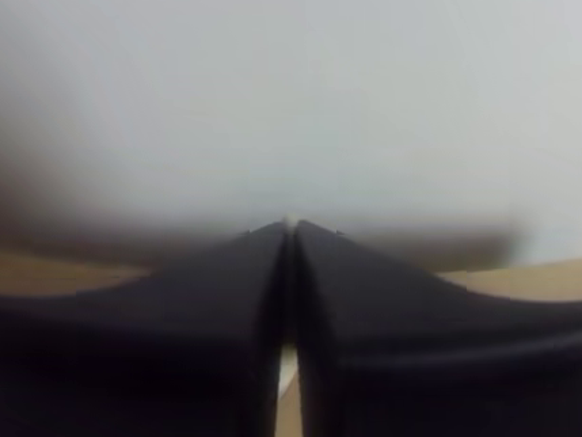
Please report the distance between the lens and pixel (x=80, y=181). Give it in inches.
17.8
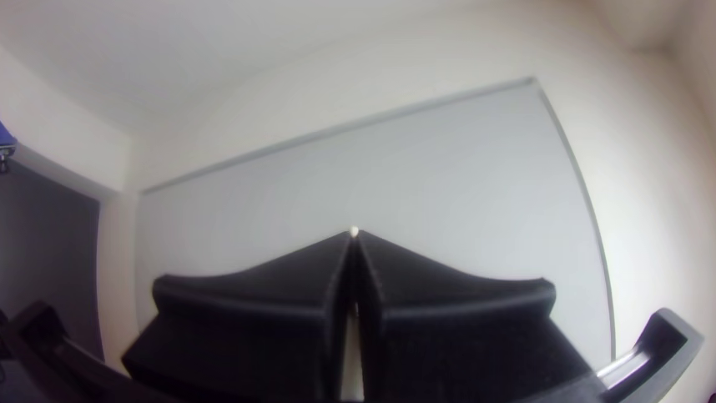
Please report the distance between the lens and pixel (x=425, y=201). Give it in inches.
31.5
